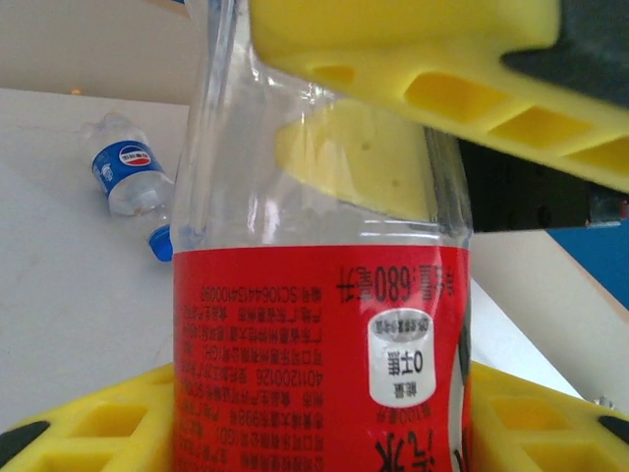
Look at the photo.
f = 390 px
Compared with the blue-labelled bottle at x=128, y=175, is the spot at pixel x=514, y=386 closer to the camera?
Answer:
Yes
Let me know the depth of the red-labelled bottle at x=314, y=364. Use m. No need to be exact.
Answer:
0.05 meters
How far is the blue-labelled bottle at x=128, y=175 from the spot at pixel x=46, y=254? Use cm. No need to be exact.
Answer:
9 centimeters
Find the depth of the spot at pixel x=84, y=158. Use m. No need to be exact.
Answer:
0.39 meters
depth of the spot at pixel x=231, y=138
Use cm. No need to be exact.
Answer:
7 centimeters
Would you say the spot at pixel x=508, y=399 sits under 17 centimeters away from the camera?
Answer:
Yes
